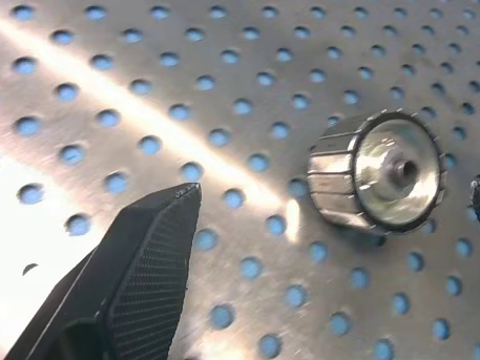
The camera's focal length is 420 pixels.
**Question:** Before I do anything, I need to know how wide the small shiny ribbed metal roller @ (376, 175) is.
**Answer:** 1.9 in

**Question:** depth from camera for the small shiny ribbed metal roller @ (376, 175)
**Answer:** 5.4 in

